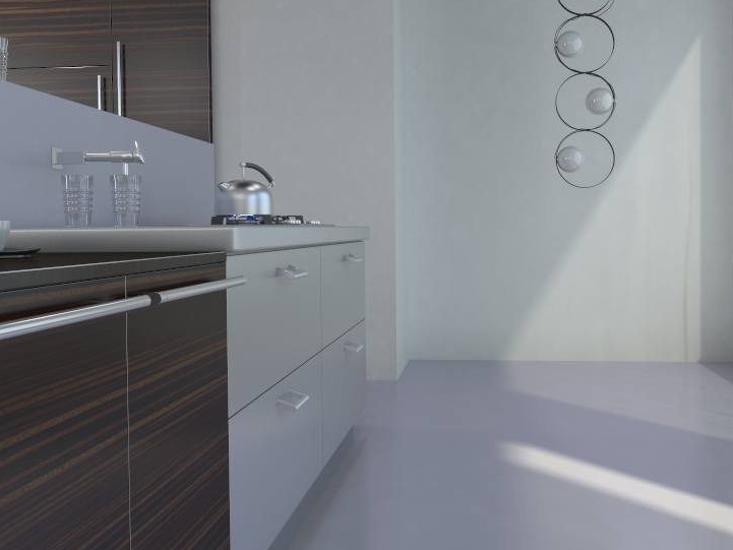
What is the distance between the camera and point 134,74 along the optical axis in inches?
213

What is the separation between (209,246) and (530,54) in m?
4.51

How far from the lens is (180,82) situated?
5.36 meters

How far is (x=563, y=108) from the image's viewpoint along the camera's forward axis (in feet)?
19.6

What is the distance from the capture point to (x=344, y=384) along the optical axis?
3.51m

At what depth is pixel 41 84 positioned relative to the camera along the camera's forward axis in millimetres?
5480

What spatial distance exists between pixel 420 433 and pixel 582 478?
2.98 ft

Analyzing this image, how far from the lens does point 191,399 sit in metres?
1.72

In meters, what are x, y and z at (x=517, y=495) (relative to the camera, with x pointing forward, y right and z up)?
(3.04, 0.51, -0.74)

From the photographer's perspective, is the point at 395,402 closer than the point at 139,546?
No

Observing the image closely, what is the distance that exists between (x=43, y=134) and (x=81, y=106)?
278mm

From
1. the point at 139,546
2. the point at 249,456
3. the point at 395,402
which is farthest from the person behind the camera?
the point at 395,402

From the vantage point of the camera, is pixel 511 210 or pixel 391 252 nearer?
pixel 391 252

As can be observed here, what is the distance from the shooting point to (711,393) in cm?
481

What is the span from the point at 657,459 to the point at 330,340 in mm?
1363

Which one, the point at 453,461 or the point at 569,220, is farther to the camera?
the point at 569,220

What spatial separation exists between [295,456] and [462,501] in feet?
2.18

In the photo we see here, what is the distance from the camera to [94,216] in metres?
2.92

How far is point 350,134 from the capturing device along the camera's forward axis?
531 cm

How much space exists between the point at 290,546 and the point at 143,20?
3.78 m

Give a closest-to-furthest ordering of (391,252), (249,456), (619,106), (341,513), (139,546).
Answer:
(139,546)
(249,456)
(341,513)
(391,252)
(619,106)

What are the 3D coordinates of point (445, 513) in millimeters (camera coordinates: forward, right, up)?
(2855, 250, -752)

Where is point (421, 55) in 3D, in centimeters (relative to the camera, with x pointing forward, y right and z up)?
(608, 37, 149)
